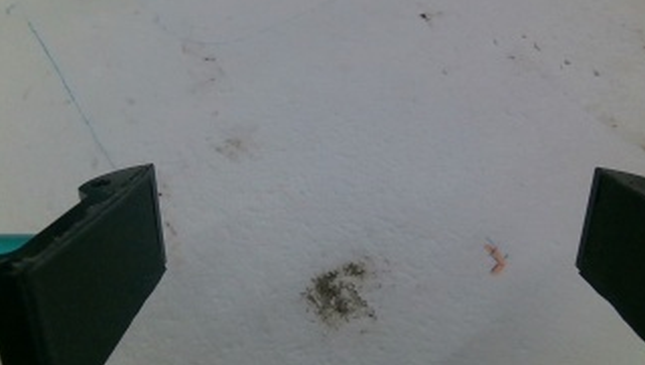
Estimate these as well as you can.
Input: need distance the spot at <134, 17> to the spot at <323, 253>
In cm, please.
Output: Roughly 16.5 cm in a straight line.
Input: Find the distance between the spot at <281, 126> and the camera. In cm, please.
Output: Looks like 18.6 cm.
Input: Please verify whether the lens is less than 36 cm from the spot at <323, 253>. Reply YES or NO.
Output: YES.
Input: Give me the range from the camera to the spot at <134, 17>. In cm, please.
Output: Estimated at 22.5 cm.
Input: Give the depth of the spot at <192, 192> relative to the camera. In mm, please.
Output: The camera is 165 mm from the spot at <192, 192>.
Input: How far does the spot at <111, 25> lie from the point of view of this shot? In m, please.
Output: About 0.221 m from the camera.
